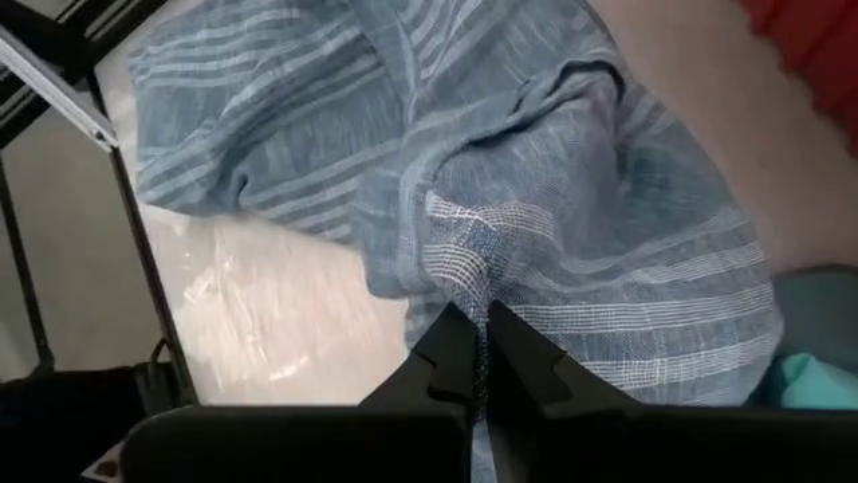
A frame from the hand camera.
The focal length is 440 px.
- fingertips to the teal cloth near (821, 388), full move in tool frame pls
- You'd move 16 cm right, 7 cm down and 6 cm forward.
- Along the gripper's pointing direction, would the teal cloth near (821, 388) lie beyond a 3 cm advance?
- Yes.
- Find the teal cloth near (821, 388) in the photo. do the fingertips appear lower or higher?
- The fingertips are higher in the photo.
